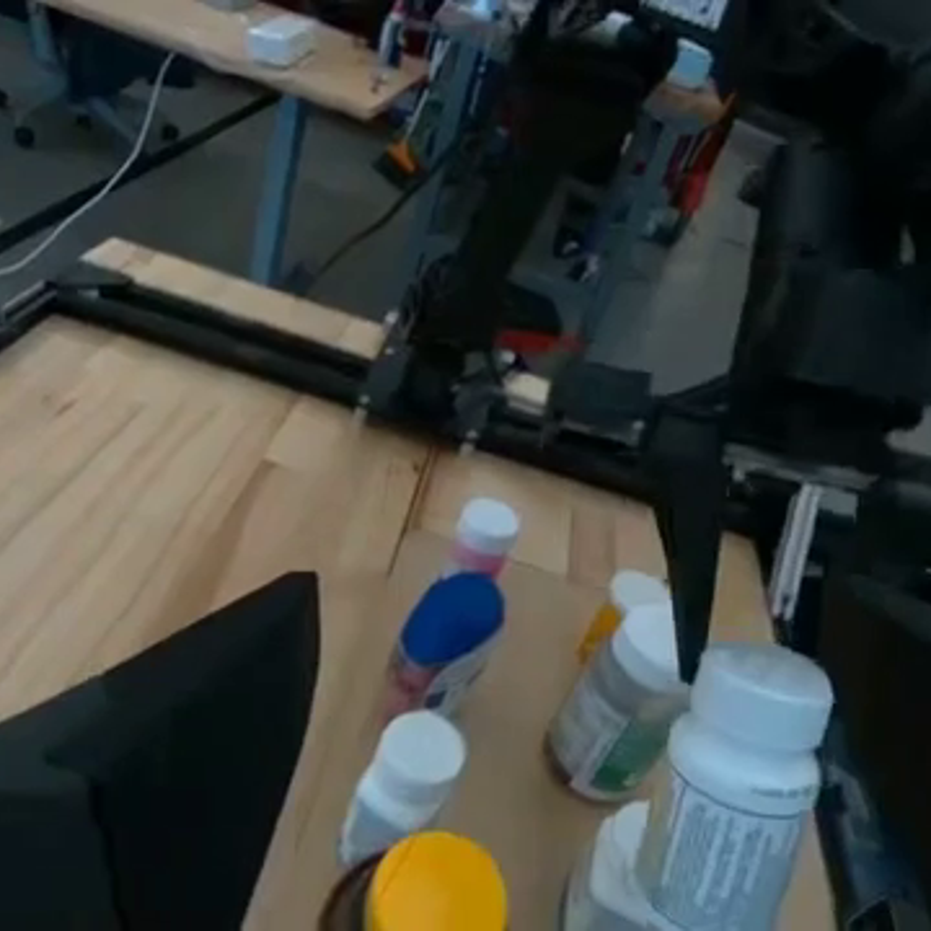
fingertip offset to the blue-capped bottle seen at (x=448, y=634): 43 mm to the left / 182 mm down / 301 mm forward
